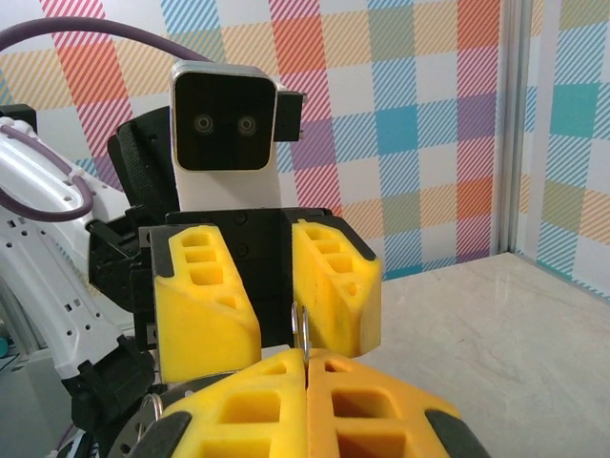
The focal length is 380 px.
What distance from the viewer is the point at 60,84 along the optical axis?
608 mm

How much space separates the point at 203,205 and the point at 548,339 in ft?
1.932

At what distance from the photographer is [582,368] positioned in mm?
493

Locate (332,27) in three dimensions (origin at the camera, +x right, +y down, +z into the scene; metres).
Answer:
(0.056, -0.358, 0.657)

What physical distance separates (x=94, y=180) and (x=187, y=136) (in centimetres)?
21.6

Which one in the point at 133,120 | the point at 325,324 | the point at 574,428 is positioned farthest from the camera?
the point at 574,428

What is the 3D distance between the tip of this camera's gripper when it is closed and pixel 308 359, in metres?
0.011

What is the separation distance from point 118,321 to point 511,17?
94.2 cm

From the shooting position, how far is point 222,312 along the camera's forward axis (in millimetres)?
101

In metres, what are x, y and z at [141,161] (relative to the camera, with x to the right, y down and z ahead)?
(-0.095, -0.041, 0.223)

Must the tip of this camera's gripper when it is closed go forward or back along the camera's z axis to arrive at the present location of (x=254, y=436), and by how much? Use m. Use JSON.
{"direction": "back", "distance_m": 0.034}

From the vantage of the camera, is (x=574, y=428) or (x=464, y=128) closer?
(x=574, y=428)

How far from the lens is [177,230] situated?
0.462ft

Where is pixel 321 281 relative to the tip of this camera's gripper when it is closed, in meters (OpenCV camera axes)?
(0.006, -0.017, 0.038)

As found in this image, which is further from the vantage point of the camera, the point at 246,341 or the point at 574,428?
the point at 574,428

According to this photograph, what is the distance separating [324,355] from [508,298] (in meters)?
0.689

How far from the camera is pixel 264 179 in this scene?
17.8cm

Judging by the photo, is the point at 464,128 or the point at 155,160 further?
the point at 464,128

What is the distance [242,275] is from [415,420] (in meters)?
0.123

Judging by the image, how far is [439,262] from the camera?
34.19 inches

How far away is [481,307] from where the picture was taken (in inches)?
25.55

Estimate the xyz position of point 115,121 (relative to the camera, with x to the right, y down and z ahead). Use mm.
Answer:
(-319, -187, 642)

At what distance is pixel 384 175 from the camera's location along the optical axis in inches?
30.24

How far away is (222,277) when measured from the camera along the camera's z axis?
12.0cm

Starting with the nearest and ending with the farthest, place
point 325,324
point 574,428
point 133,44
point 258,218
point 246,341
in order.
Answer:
point 246,341 → point 325,324 → point 258,218 → point 574,428 → point 133,44

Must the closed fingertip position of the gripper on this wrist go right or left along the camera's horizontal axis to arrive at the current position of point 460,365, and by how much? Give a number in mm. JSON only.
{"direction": "right", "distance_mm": 226}
